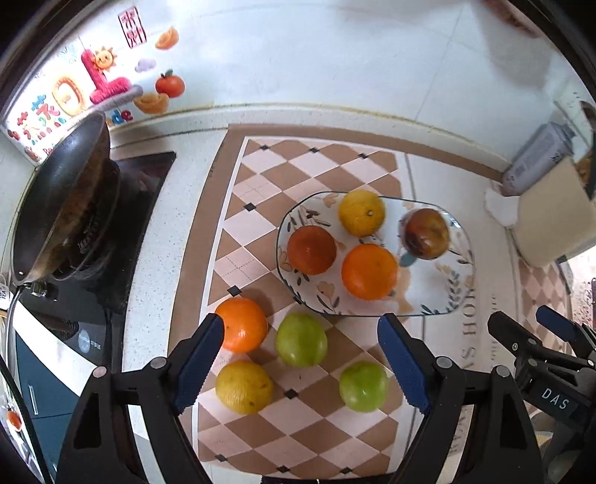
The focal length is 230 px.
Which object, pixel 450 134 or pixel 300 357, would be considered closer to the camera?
pixel 300 357

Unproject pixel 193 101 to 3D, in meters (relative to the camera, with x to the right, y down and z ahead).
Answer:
(-0.192, -0.275, 0.314)

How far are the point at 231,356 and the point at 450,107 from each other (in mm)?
508

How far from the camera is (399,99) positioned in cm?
28.8

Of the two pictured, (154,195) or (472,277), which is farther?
(154,195)

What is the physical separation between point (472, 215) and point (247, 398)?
42.8 centimetres

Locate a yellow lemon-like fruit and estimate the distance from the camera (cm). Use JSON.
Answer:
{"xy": [243, 387], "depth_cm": 18.5}

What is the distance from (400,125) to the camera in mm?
329

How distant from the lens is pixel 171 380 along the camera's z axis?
0.06m

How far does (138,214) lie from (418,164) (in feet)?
1.59

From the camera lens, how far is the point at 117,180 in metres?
0.27

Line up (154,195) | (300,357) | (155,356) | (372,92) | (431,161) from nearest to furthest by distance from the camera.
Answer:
(300,357), (155,356), (372,92), (154,195), (431,161)

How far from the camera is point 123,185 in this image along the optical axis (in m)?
0.33

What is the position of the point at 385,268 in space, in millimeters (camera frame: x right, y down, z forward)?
(90, 17, 225)

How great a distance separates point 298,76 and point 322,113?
0.08 metres

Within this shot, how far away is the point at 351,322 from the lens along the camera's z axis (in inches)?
10.21

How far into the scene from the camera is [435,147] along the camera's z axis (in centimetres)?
35.7

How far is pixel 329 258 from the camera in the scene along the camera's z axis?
23.3cm
